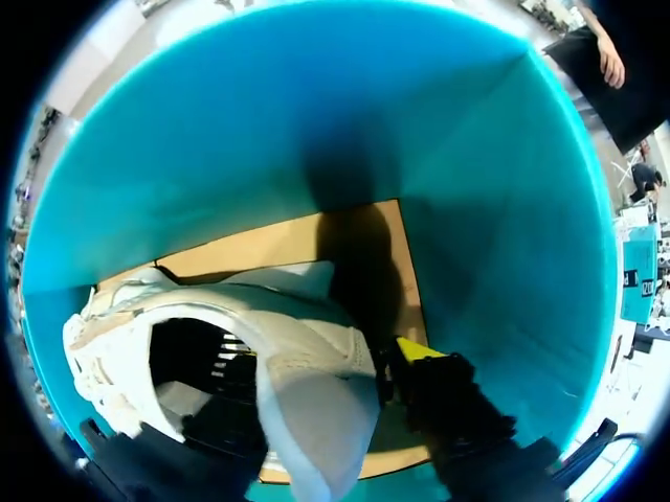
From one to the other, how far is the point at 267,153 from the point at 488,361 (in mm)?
122

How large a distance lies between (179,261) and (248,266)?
6.7 cm

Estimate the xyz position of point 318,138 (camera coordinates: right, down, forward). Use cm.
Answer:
(-0.9, -3.6, 6.0)

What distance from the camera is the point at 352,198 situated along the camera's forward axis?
0.423 ft

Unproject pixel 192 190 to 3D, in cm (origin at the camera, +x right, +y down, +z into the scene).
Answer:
(-6.0, -2.5, 6.5)

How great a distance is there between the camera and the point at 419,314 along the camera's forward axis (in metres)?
0.156

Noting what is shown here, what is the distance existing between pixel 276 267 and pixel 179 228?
6.9cm

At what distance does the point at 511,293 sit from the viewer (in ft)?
0.199

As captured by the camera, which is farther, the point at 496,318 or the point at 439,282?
the point at 439,282

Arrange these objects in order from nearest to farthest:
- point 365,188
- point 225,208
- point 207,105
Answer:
point 207,105 < point 225,208 < point 365,188

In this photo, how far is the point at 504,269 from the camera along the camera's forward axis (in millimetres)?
63

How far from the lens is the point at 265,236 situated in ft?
0.480

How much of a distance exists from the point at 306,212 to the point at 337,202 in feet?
0.074

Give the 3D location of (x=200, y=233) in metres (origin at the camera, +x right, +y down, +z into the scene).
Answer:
(-0.095, -0.015, 0.117)

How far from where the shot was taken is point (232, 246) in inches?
5.67

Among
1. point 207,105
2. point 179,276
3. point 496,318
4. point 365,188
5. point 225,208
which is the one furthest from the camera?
point 179,276

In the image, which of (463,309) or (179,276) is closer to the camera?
(463,309)

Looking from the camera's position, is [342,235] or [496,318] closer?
[496,318]

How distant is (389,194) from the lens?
13.8 cm

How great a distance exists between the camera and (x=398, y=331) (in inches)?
6.07

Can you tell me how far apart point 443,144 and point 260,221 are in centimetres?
11.2

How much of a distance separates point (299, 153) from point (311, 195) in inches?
1.69

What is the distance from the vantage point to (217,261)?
0.143 m
